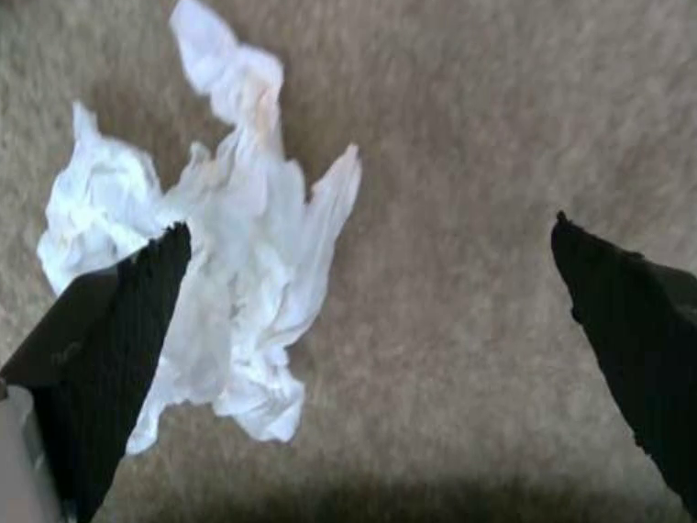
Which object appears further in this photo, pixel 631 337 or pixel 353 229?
pixel 353 229

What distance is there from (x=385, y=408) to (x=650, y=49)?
0.114 m

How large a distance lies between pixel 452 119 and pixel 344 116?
0.028m

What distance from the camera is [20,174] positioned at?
0.140 m

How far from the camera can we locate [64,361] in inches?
2.90

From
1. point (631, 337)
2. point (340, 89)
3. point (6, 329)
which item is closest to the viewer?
point (631, 337)

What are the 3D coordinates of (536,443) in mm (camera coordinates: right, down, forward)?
(68, 49, 164)

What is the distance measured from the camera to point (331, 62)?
0.112 meters

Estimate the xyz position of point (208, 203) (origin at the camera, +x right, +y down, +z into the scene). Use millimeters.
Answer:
(-38, -12, 121)

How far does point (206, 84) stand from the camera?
0.386 ft

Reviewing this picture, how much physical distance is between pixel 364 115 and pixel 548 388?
94 mm

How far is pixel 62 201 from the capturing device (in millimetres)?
128

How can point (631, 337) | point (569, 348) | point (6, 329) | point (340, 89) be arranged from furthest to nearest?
1. point (6, 329)
2. point (569, 348)
3. point (340, 89)
4. point (631, 337)

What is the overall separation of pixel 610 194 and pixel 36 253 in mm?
183

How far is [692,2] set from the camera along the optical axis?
97 millimetres

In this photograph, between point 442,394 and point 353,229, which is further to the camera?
point 442,394

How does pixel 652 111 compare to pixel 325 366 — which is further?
pixel 325 366

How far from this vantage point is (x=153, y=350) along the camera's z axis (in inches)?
4.02

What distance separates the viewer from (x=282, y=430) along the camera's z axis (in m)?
0.142

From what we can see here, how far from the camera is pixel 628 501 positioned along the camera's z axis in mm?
171

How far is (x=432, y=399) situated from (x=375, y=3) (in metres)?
0.102

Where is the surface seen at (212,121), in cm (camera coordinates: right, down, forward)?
(-3.8, -2.9, 12.4)
